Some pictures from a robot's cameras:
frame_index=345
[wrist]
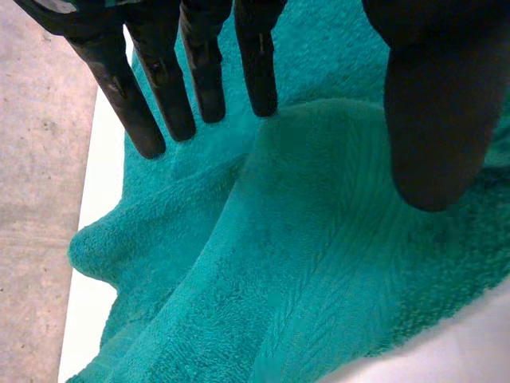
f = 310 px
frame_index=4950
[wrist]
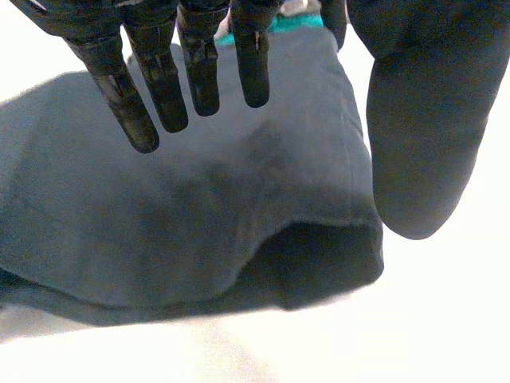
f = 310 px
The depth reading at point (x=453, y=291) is 0.244 meters.
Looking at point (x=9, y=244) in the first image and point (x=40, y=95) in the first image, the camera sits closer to point (x=9, y=244) in the first image.
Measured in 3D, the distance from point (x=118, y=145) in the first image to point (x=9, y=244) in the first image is 0.231 meters.
